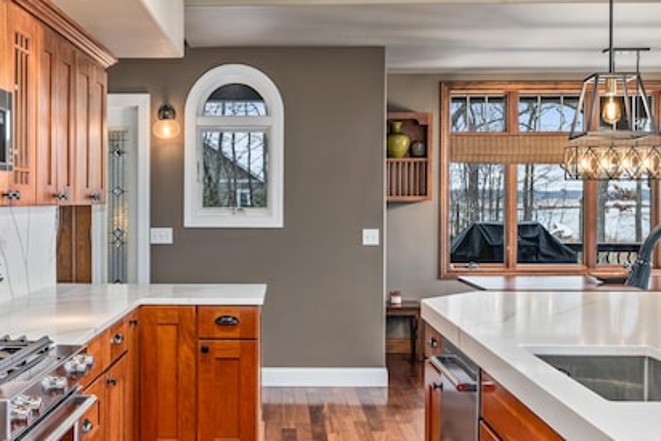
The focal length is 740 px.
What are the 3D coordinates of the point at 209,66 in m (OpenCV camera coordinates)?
(-0.87, -1.11, 5.28)

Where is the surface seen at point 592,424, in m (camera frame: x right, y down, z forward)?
(0.48, 0.38, 1.42)

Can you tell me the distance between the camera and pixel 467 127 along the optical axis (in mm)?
6798

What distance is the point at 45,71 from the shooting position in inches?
122

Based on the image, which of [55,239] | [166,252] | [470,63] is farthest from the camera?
[470,63]

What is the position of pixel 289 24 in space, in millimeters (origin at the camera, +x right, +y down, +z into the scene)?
(-261, -1237, 4680)

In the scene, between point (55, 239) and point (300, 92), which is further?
point (300, 92)

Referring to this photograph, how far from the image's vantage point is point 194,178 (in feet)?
17.5

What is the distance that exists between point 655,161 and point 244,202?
3522mm

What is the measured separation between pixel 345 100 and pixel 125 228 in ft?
6.11

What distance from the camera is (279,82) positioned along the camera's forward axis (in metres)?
5.33

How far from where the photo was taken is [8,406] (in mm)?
1696

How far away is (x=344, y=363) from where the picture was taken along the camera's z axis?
542cm

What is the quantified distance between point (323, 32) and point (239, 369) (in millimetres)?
2398

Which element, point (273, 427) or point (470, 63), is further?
point (470, 63)

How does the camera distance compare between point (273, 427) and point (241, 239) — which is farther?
point (241, 239)

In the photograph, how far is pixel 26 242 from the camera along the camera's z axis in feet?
12.0

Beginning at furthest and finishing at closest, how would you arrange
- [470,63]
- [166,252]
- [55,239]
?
[470,63], [166,252], [55,239]

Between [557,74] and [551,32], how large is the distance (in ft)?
5.50

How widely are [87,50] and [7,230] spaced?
100cm

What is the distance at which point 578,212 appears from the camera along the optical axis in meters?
6.98

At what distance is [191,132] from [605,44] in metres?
3.06

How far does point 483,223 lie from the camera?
6.87 metres
